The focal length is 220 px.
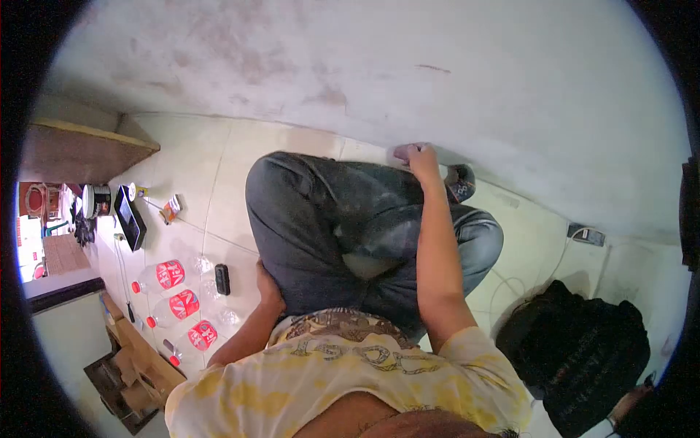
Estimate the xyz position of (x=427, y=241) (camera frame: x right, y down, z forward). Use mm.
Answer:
(127, 48, 393)

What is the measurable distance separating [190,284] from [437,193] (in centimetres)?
87.9

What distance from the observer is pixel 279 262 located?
1.395 feet

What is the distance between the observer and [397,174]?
531mm

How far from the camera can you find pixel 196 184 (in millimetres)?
641

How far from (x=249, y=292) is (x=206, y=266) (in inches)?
7.72

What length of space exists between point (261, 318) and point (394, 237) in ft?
1.110

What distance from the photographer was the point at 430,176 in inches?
16.46

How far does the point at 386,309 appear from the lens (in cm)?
46.7

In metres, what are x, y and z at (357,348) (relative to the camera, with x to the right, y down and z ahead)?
(0.000, 0.178, 0.260)

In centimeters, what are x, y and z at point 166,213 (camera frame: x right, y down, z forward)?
(-76.6, -0.6, 65.1)

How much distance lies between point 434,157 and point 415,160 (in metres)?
0.048

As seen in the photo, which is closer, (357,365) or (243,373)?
(243,373)

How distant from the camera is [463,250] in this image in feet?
1.371

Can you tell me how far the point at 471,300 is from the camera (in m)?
0.616

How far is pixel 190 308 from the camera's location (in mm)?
485

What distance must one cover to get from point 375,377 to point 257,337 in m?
0.307

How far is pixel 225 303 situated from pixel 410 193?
71.5cm

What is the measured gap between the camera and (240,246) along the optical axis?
2.108 ft
